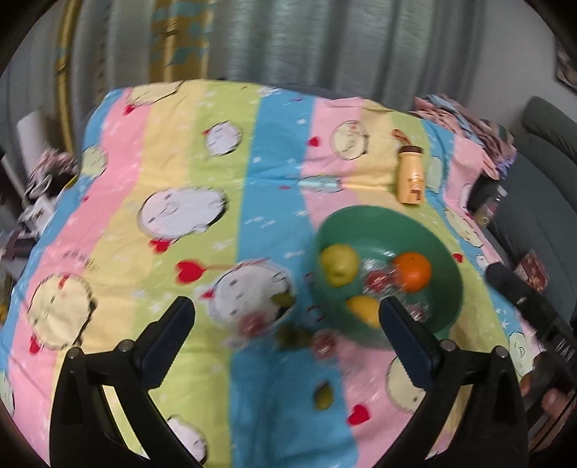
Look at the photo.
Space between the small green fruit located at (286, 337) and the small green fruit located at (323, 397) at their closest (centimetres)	5.1
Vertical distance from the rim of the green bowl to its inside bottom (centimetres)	7.3
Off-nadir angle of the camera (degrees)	47
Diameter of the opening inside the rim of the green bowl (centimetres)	19.5
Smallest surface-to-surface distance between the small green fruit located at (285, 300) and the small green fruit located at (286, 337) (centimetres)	2.5
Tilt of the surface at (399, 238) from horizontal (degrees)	75
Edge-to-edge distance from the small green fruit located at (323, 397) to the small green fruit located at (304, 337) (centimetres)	4.5
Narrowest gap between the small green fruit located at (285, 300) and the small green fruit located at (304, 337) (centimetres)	3.4
